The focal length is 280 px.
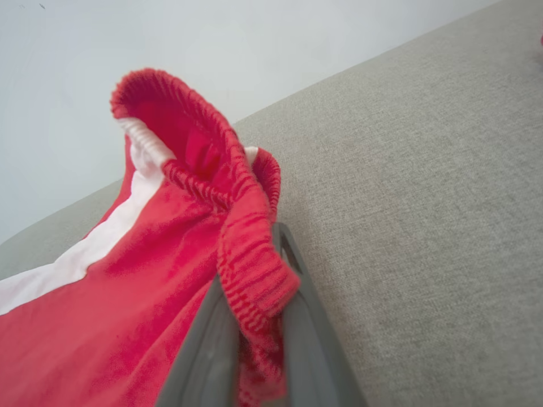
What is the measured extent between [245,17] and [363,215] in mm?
442

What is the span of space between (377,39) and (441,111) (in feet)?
1.185

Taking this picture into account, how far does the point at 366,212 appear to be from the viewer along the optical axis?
0.494ft

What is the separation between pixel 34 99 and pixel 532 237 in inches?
28.56

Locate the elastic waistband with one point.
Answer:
[244,226]

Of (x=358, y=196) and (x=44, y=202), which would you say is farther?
(x=44, y=202)

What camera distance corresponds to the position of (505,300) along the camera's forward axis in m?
0.097

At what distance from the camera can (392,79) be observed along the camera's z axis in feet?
0.815

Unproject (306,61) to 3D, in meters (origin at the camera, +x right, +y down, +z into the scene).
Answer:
(0.061, -0.242, 0.495)

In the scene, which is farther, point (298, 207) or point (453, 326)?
point (298, 207)

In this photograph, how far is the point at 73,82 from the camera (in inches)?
20.26

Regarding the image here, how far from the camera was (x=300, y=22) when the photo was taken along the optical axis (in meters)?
0.464

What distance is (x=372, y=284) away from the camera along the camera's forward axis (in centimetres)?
12.2

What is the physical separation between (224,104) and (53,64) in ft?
1.003

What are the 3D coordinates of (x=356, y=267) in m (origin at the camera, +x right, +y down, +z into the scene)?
(0.040, 0.031, 0.131)

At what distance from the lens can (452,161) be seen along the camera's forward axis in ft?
0.494

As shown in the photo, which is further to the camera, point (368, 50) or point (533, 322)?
point (368, 50)

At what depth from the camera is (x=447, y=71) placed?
21.9 cm
